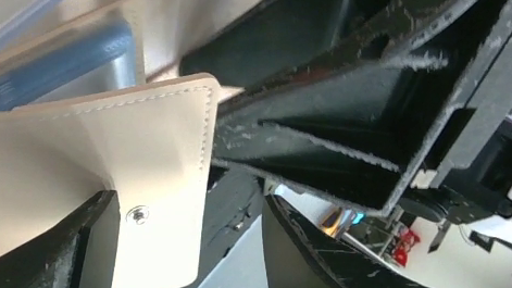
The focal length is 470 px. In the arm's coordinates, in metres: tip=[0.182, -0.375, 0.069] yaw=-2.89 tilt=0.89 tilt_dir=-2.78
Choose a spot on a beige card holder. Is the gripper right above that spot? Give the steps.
Beige card holder: at (123, 140)
Spot straight below the gripper: (149, 182)
Gap right in the image ≈ -0.005 m
Gap up in the image ≈ 0.020 m
Image right, in the arm's axes = (cos(yaw), sin(yaw)) = (cos(-2.89), sin(-2.89)) = (-0.969, -0.249)
Image up, in the arm's axes = (-sin(yaw), cos(yaw)) = (0.249, -0.969)
Move = gap right × image right + gap up × image up = -0.005 × (-0.969, -0.249) + 0.020 × (0.249, -0.969) = (0.010, -0.018) m
Goal = tip + move = (0.182, -0.375) + (0.010, -0.018) = (0.192, -0.393) m
Distance to move = √(0.010² + (-0.018)²) = 0.021 m
Lined up (within 0.02 m)? 0.021 ≥ 0.02, so no
